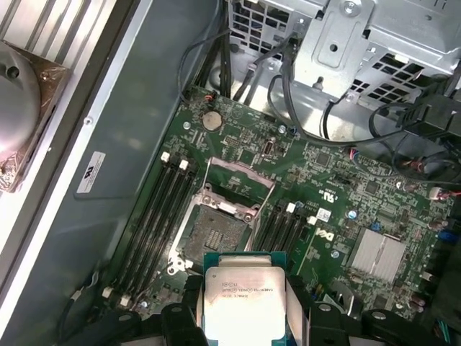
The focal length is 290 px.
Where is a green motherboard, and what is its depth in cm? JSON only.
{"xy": [327, 210], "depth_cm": 29.6}
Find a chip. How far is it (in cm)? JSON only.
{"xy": [372, 187], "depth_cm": 29.6}
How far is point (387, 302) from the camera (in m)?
0.29
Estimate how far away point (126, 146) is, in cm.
22.4
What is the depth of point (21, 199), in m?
0.33
